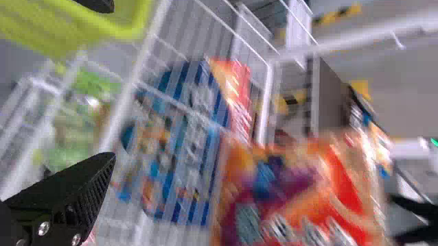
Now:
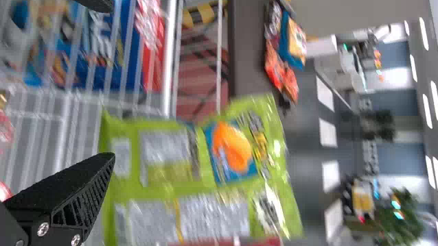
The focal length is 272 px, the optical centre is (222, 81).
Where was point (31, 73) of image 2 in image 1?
[126, 194]
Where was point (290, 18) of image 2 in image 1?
[371, 122]
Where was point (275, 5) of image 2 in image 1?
[353, 106]
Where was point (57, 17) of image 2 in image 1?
[157, 143]
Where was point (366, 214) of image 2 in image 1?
out of view
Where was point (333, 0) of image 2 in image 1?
[422, 103]
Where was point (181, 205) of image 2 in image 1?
out of view
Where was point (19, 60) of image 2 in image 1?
[119, 180]
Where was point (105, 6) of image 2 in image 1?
on the gripper
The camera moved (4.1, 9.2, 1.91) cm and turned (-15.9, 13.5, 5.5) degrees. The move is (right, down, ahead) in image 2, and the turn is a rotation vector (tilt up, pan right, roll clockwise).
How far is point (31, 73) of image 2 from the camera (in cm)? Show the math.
Same point in image 1: (126, 194)
Lens distortion: small
Without the rotation = (126, 194) rotated by (15.9, -13.5, -5.5) degrees = (66, 132)
Parallax in y = 132 − 73 = 59 px
Pixels from centre = 132 − 81 = 51 px
Depth = (focal length × move down − pixels from centre × move ahead) / parallax = (272 × 9.2 − 51 × 1.91) / 59 = (2502.4 − 97.41) / 59 = 2404.99 / 59 = 40.8 cm
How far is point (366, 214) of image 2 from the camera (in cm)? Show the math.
Same point in image 1: out of view, so can't triangulate
Depth ≈ 600.0 cm
